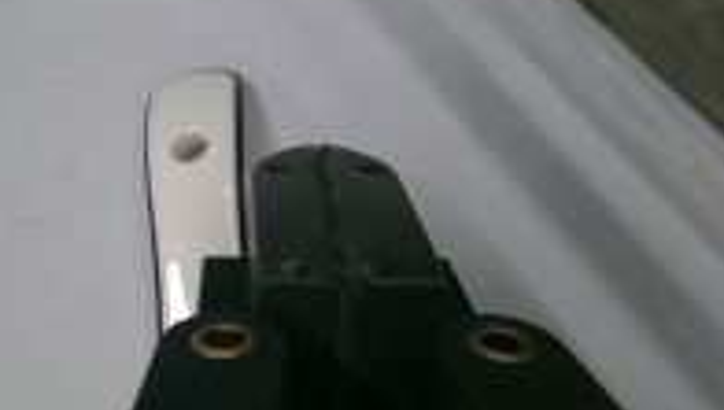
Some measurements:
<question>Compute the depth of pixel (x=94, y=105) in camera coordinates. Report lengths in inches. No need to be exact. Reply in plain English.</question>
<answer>The camera sees pixel (x=94, y=105) at a depth of 6 inches.</answer>
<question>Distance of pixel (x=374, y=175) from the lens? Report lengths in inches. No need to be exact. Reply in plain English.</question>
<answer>Pixel (x=374, y=175) lies at roughly 4 inches from the camera.</answer>
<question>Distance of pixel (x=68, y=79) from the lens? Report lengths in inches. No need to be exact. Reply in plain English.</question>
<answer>From the lens, pixel (x=68, y=79) is about 6 inches away.</answer>
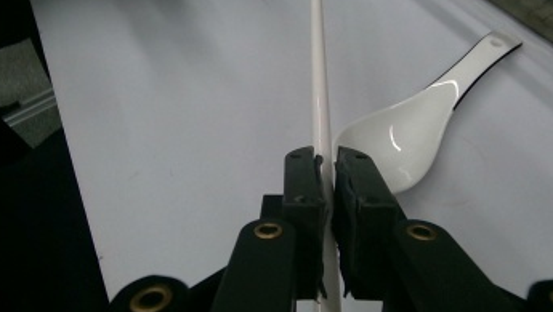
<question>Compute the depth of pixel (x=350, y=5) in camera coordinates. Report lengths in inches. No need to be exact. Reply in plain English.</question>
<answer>The camera sees pixel (x=350, y=5) at a depth of 9 inches.</answer>
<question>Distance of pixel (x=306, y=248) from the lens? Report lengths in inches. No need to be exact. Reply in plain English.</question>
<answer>Pixel (x=306, y=248) lies at roughly 3 inches from the camera.</answer>
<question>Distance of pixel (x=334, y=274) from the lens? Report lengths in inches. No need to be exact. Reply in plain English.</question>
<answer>From the lens, pixel (x=334, y=274) is about 3 inches away.</answer>
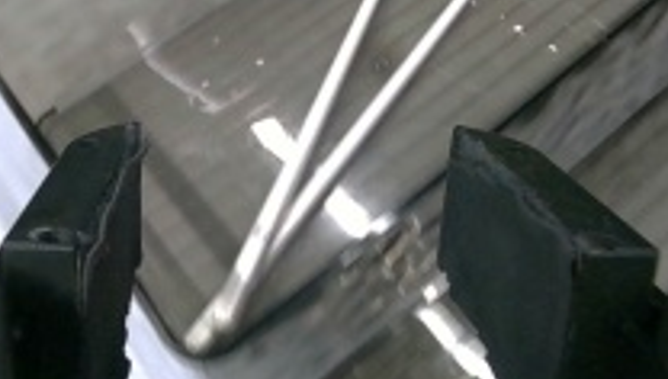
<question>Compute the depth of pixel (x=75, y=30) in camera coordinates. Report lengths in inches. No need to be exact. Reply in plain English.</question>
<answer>The camera sees pixel (x=75, y=30) at a depth of 10 inches.</answer>
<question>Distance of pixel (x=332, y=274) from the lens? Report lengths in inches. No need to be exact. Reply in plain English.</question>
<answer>Pixel (x=332, y=274) lies at roughly 7 inches from the camera.</answer>
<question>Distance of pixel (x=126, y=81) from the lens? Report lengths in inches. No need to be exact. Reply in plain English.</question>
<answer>From the lens, pixel (x=126, y=81) is about 11 inches away.</answer>
